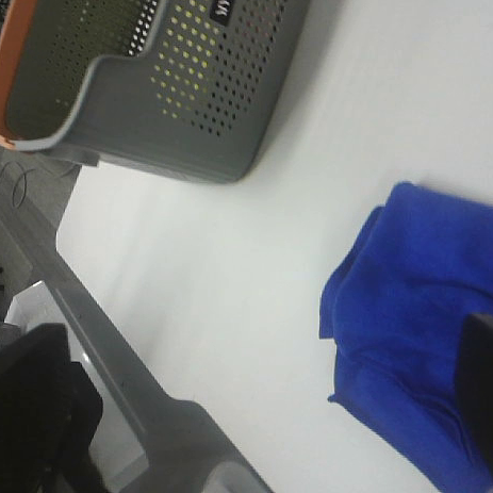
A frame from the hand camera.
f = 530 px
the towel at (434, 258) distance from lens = 33 centimeters
